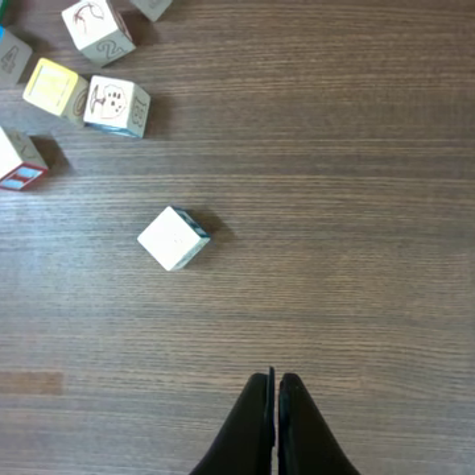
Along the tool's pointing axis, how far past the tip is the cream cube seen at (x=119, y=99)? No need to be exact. Estimated 21 centimetres.
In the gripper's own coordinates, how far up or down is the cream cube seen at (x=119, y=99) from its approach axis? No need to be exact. Shift 4 centimetres up.
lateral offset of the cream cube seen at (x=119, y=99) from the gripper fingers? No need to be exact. Just about 10 centimetres to the left.
